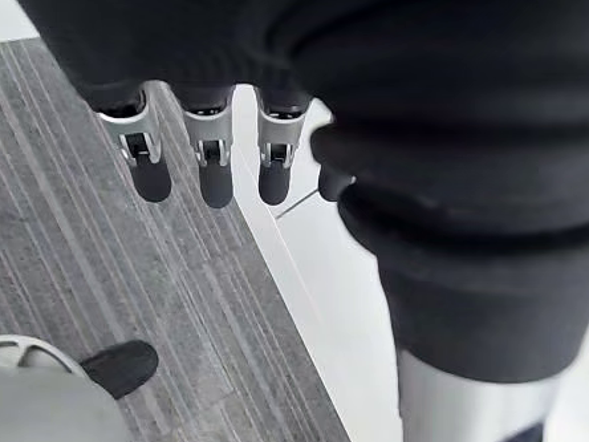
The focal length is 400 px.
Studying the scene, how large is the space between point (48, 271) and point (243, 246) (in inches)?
9.93

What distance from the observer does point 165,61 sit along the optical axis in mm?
72

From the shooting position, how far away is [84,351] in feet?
1.66

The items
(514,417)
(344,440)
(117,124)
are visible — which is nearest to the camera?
(514,417)

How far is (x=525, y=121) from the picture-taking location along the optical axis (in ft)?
0.15

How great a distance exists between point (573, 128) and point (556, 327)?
2.8 centimetres

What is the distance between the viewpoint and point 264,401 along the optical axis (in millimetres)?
593

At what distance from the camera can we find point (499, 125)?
46 mm

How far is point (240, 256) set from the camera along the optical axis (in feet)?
1.97

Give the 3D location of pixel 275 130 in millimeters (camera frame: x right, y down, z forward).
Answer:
(-7, -34, 148)

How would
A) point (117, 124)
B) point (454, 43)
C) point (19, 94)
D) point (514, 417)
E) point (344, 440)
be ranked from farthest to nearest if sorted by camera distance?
point (344, 440) > point (19, 94) > point (117, 124) > point (514, 417) > point (454, 43)

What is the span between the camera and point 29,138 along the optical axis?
19.86 inches

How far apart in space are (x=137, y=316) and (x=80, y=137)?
24.6 cm

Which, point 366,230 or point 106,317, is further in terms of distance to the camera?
point 106,317

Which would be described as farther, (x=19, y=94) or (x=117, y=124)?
(x=19, y=94)

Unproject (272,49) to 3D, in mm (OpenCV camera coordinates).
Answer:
(-3, -25, 60)

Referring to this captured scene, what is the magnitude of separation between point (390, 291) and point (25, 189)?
55.3cm

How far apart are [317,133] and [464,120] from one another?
2.6 centimetres

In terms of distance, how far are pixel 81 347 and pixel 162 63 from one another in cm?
52.8

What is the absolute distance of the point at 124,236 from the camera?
53.6 cm

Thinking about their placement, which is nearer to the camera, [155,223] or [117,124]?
[117,124]

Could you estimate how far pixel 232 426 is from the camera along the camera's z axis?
22.54 inches

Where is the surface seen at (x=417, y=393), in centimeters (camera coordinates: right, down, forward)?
(2.2, 3.1, 7.2)
